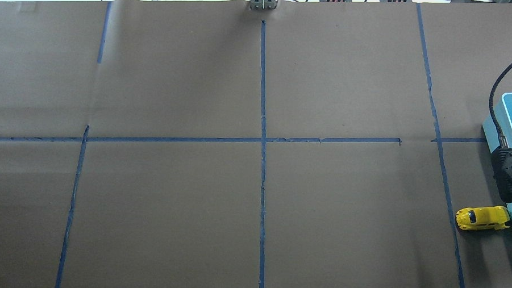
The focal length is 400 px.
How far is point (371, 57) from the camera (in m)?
0.977
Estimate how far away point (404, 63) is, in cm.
97.5
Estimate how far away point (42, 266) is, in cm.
79.2
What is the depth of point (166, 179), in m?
0.861
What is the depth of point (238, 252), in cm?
80.6
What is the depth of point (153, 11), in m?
1.024
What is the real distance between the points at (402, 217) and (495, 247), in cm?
19.6
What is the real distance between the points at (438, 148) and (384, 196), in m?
0.175
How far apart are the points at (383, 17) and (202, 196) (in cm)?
65.5
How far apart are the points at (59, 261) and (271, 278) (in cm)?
42.6
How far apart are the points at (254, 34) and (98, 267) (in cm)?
65.2
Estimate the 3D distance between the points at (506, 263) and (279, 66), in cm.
66.2
